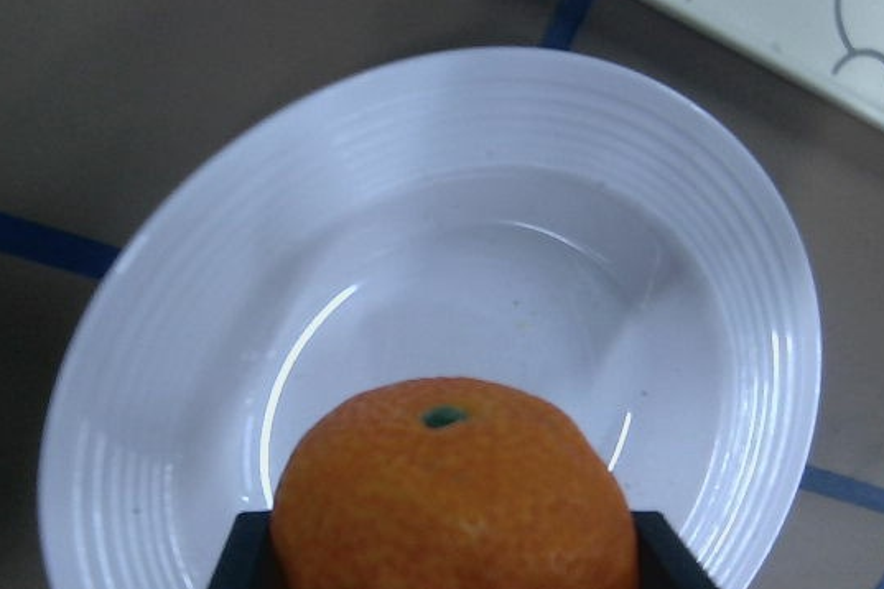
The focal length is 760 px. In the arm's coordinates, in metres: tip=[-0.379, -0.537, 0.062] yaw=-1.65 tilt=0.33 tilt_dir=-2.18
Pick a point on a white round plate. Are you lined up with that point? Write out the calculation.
White round plate: pixel (532, 221)
Where the gripper would land: (370, 426)
Error right in the image ≈ 0.039 m
Error up in the image ≈ 0.059 m
Image right, in the arm's axes = (cos(yaw), sin(yaw)) = (cos(-1.65), sin(-1.65)) = (-0.079, -0.997)
Image up, in the arm's axes = (-sin(yaw), cos(yaw)) = (0.997, -0.079)
Move = error right × image right + error up × image up = 0.039 × (-0.079, -0.997) + 0.059 × (0.997, -0.079) = (0.056, -0.044) m
Goal = tip + move = (-0.379, -0.537) + (0.056, -0.044) = (-0.323, -0.581) m
Length of the move = √(0.056² + (-0.044)²) = 0.071 m
Lined up (within 0.02 m)? 0.071 ≥ 0.02, so no
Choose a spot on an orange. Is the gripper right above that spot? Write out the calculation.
Orange: pixel (451, 525)
Where the gripper would land: (370, 426)
Error right in the image ≈ -0.012 m (measured parallel to the ground, though from here the point appears right of the landing spot)
Error up in the image ≈ 0.030 m (measured parallel to the ground, though from here the point appears below the landing spot)
Image right, in the arm's axes = (cos(yaw), sin(yaw)) = (cos(-1.65), sin(-1.65)) = (-0.079, -0.997)
Image up, in the arm's axes = (-sin(yaw), cos(yaw)) = (0.997, -0.079)
Move = error right × image right + error up × image up = -0.012 × (-0.079, -0.997) + 0.030 × (0.997, -0.079) = (0.031, 0.010) m
Goal = tip + move = (-0.379, -0.537) + (0.031, 0.010) = (-0.348, -0.527) m
Length of the move = √(0.031² + 0.010²) = 0.033 m
Lined up (within 0.02 m)? 0.033 ≥ 0.02, so no
